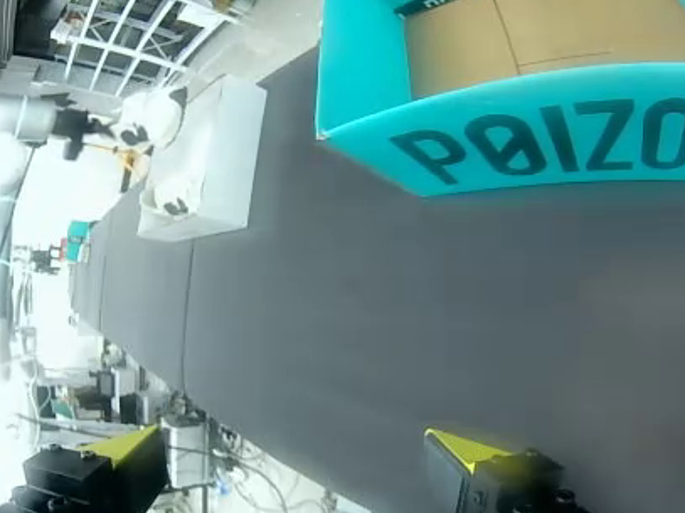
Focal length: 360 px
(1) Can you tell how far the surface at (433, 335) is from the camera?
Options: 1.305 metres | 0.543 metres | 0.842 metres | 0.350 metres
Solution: 0.350 metres
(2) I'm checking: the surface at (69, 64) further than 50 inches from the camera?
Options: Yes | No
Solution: Yes
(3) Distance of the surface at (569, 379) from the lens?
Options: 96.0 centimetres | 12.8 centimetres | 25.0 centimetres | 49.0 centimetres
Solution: 25.0 centimetres
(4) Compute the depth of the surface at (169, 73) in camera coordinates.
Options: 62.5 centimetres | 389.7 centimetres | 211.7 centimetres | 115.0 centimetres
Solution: 389.7 centimetres
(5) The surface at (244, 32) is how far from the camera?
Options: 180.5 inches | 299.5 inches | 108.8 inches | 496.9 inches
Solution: 108.8 inches
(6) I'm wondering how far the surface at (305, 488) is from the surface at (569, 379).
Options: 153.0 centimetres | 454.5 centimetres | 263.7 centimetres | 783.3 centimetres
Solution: 153.0 centimetres
